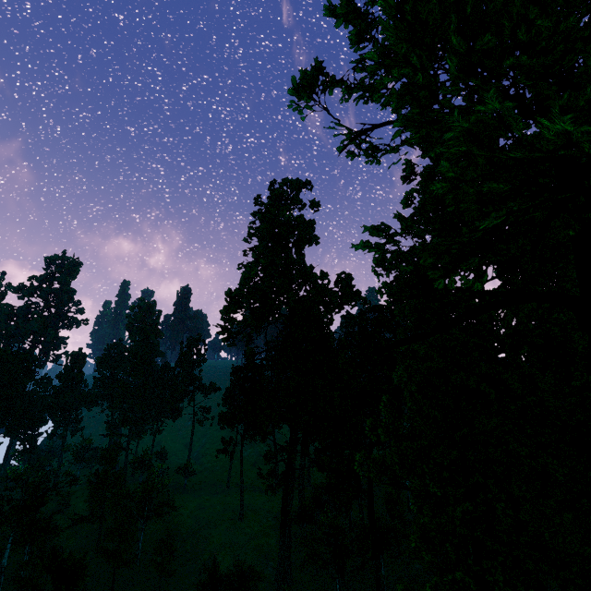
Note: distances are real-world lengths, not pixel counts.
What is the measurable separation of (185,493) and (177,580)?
21049mm

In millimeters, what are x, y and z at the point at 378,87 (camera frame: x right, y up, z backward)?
(1938, 4883, -6930)

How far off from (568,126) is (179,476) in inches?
3094

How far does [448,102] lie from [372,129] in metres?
3.04

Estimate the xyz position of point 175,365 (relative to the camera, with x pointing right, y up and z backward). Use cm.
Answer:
(-2805, -1635, -6931)

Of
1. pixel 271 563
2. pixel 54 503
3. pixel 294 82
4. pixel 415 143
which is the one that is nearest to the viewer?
pixel 415 143

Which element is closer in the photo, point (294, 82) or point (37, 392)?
point (294, 82)

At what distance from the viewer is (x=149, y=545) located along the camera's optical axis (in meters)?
42.8

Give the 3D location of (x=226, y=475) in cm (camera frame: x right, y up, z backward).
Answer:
(-1523, -3977, -6544)

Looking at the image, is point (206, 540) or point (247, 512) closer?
point (206, 540)

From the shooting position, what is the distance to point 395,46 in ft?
19.4

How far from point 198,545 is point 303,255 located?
45229 millimetres

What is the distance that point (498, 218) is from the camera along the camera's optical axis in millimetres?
3871

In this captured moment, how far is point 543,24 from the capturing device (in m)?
4.14

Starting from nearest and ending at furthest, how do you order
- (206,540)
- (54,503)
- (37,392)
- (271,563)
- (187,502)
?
(271,563) → (206,540) → (187,502) → (54,503) → (37,392)

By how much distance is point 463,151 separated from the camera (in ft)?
12.3

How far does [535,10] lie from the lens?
405 cm

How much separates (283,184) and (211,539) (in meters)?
54.2

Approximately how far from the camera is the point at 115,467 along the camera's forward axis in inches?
2753

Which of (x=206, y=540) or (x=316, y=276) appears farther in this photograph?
(x=206, y=540)

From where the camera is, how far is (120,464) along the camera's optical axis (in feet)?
238

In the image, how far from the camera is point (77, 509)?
53344 millimetres

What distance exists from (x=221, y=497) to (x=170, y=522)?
1022cm
